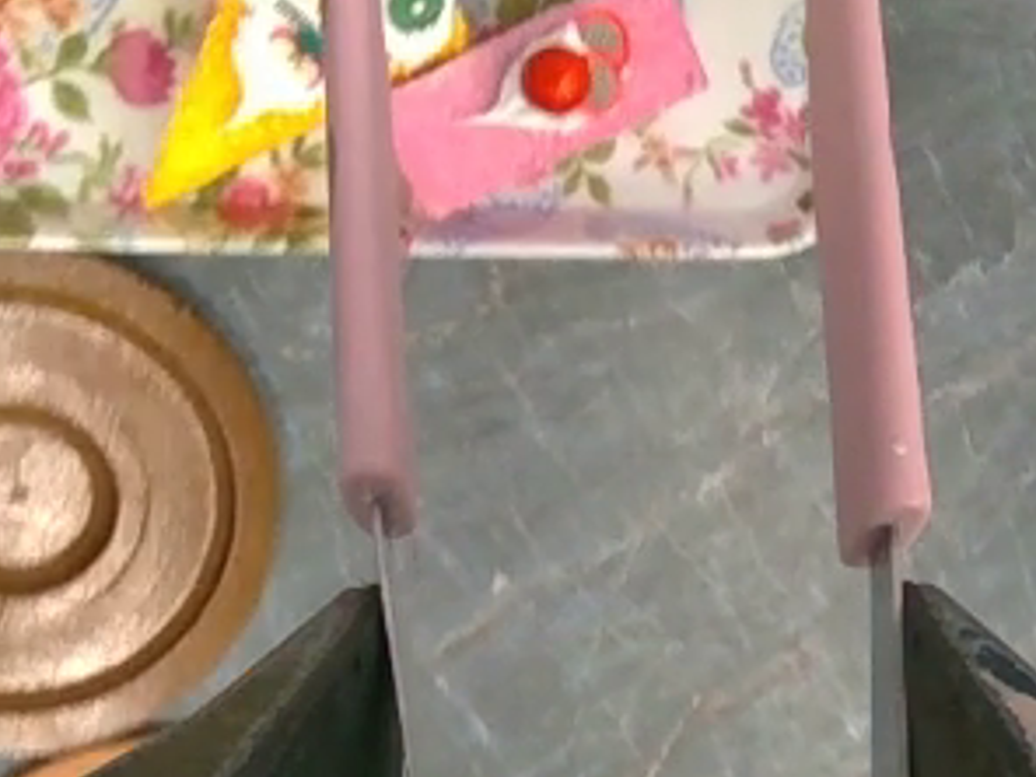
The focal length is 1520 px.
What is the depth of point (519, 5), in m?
0.330
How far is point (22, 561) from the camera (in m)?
0.319
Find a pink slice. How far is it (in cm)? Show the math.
Pixel: (467, 155)
Opposite edges: (511, 28), (573, 153)
Apparent size = √((573 − 511)² + (153 − 28)²) = 140 px
Actual size ≈ 2.7 cm
Depth = focal length × actual size / apparent size = 1520 × 2.7 / 140 = 29.3 cm
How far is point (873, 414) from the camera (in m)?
0.139
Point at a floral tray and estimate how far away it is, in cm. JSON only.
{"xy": [12, 47], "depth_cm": 30.9}
